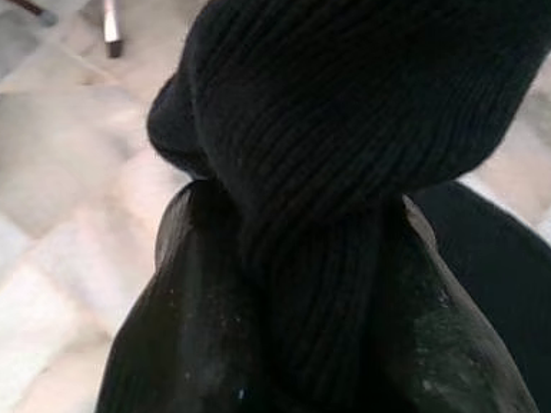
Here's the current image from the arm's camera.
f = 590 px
lens-to-spot at pixel <70, 226> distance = 86.0 centimeters.
the spot at pixel <32, 35> range from camera = 106.5 centimeters.
the spot at pixel <362, 107> range from camera = 5.7 centimeters.
camera range to the spot at pixel <530, 195> = 88.8 centimeters.
the spot at pixel <543, 156> camera distance = 91.9 centimeters.
distance from camera to the spot at pixel <543, 186> = 89.4 centimeters.
camera-to-spot at pixel <0, 145> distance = 93.3 centimeters.
